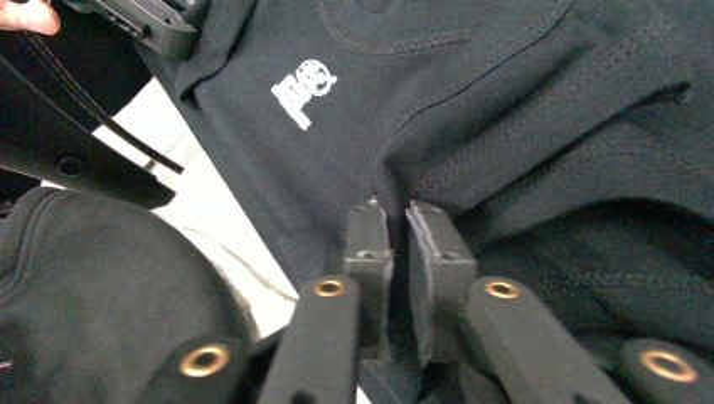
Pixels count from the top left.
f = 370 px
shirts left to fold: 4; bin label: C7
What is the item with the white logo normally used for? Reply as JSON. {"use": "wearing as clothing"}
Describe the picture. A gripper with brass-colored fittings pinches a dark, stitched garment bearing a white logo, with a white surface and more dark items to the left.
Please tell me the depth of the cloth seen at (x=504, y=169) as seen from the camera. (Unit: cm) 8.1cm
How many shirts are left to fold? 4 shirts
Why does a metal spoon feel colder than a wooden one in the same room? Metal conducts heat away from your hand faster than wood does.
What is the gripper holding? The gripper is pinching a fold of dark fabric.
